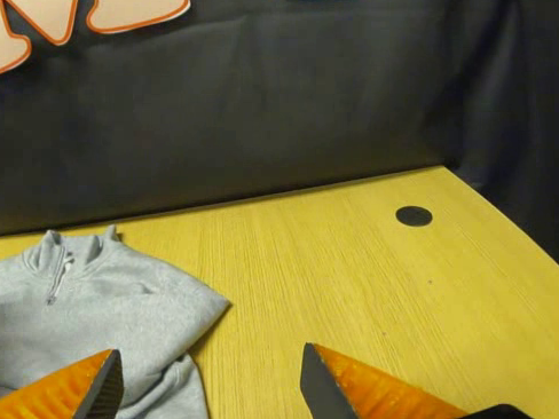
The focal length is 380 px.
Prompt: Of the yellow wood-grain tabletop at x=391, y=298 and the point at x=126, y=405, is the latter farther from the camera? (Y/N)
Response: N

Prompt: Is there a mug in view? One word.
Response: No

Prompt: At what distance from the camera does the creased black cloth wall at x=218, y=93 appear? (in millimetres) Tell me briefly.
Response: I'd say 522 mm.

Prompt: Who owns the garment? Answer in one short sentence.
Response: I can't tell from the photo who owns it.

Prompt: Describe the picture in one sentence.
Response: A grey garment with a zip lies on a yellow wood-grain table in front of a black cloth, with two orange-padded gripper fingers at the bottom edge.

